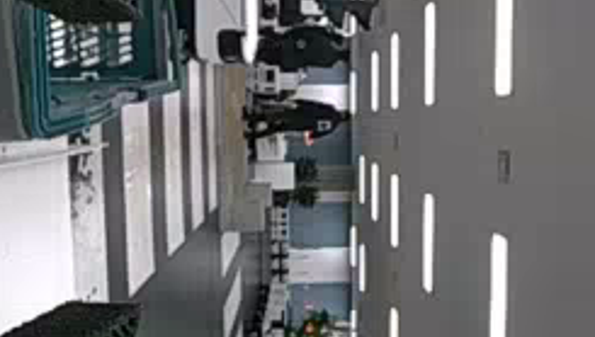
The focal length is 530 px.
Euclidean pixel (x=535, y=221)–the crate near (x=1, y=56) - 3.88 m
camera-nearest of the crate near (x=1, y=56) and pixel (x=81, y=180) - The crate near (x=1, y=56)
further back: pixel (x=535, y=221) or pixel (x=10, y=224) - Pixel (x=535, y=221)
